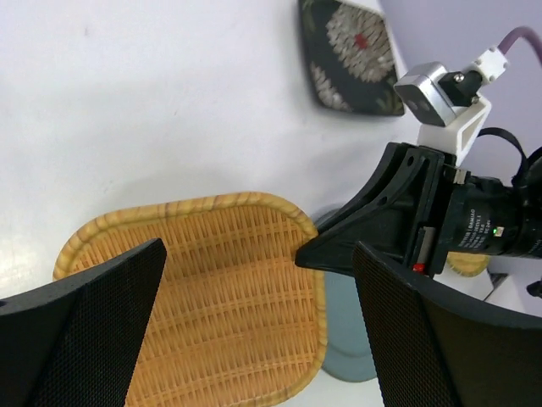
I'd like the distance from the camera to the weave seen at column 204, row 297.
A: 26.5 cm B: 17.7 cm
A
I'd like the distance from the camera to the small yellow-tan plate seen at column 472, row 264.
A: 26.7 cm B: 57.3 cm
B
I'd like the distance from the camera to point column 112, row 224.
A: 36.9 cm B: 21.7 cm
B
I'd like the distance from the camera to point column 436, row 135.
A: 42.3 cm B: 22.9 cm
B
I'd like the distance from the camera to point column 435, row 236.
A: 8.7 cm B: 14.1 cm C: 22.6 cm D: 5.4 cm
C
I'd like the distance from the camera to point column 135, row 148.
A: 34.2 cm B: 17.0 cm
A
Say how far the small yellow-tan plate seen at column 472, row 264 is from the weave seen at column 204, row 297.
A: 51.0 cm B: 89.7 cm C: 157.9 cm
A
